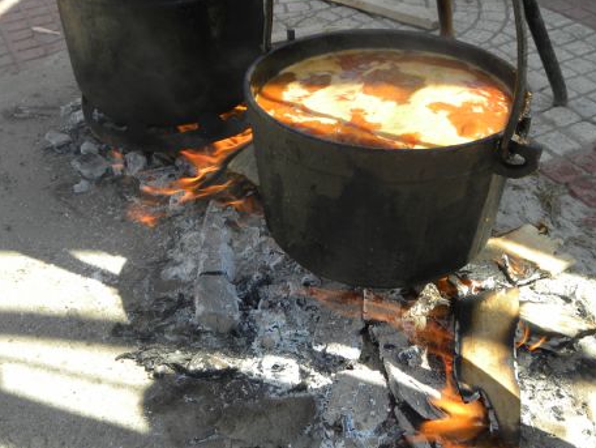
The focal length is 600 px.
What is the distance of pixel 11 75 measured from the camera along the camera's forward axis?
15.9 feet

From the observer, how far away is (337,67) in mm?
2836

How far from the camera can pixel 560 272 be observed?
2.99 meters

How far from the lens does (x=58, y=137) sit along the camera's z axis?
157 inches

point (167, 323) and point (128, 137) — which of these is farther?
point (128, 137)

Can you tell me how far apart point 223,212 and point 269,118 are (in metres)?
1.12

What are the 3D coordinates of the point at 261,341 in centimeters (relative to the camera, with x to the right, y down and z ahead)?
(-16, 53, 272)

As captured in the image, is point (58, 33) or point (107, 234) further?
point (58, 33)

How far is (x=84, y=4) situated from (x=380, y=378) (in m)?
2.39

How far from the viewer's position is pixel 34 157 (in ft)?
12.9

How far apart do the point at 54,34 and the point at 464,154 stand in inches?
185

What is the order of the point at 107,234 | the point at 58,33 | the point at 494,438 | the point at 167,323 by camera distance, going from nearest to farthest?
the point at 494,438
the point at 167,323
the point at 107,234
the point at 58,33

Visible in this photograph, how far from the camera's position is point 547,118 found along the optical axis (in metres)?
4.26

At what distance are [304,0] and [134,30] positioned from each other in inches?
128

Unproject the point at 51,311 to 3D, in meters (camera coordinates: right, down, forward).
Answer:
(-1.21, 0.43, 2.98)

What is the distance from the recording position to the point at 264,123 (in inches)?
90.5

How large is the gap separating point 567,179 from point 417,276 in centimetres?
181

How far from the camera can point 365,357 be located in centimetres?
264

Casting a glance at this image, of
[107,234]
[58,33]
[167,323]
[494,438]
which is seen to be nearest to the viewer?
[494,438]

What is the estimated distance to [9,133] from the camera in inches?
163

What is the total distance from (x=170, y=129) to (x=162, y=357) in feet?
4.90

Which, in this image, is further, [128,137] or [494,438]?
[128,137]

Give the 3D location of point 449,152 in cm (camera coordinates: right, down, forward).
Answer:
(52, -25, 205)
